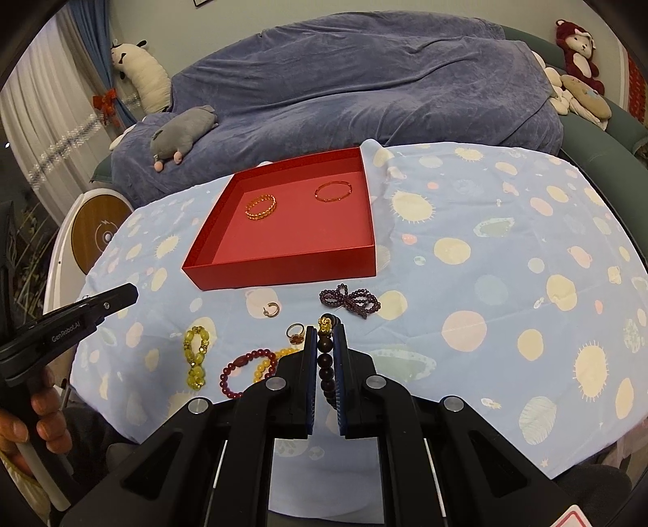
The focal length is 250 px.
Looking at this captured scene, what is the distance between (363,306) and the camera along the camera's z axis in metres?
0.253

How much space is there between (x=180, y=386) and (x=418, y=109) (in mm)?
1043

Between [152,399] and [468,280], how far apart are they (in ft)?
1.331

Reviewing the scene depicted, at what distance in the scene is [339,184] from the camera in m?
0.407

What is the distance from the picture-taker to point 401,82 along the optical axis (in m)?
0.916

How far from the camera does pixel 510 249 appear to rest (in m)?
0.256

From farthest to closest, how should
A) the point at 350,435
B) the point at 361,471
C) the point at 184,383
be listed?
the point at 184,383 → the point at 361,471 → the point at 350,435

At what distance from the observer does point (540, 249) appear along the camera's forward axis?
0.792ft

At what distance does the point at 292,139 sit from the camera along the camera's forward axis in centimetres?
84.9

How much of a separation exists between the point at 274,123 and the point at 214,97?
703 mm

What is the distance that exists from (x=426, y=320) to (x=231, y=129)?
122.6 cm

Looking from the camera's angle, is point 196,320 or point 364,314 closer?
point 364,314

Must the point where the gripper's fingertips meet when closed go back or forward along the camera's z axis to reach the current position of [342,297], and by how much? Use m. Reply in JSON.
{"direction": "forward", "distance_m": 0.133}

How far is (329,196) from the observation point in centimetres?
39.3

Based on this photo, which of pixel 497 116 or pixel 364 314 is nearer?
pixel 364 314

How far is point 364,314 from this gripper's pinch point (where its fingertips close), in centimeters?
12.6

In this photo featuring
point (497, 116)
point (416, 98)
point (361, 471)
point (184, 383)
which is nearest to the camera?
point (361, 471)

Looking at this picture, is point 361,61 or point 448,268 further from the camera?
point 361,61

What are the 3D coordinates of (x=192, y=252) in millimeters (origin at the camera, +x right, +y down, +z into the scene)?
(-182, -28, 310)

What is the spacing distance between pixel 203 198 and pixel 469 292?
546mm

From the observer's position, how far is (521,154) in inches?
15.11

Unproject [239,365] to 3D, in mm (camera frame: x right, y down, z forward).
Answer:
(-91, 99, 243)

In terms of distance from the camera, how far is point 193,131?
978mm

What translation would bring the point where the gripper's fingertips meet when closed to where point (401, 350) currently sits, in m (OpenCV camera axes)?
(0.070, 0.036, 0.092)

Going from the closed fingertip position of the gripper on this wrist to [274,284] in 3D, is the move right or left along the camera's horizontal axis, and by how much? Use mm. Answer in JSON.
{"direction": "left", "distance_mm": 63}

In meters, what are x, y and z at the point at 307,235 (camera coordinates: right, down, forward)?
(-0.025, -0.051, 0.345)

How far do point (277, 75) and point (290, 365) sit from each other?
1.415 meters
